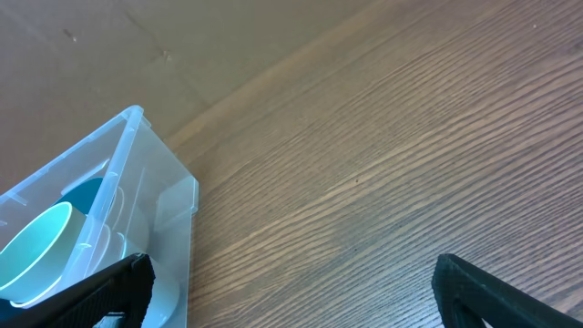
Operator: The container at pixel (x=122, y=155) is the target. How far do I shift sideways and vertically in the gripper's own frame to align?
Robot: 6.4 inches left, then 1.6 inches down
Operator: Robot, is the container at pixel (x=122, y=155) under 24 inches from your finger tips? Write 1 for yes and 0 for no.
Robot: 1
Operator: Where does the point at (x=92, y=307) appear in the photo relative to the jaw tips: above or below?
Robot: below
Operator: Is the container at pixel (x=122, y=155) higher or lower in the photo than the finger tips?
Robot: higher
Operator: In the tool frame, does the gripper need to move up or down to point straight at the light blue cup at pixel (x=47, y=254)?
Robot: down
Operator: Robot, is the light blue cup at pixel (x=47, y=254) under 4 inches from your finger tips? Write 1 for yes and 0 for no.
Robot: 0
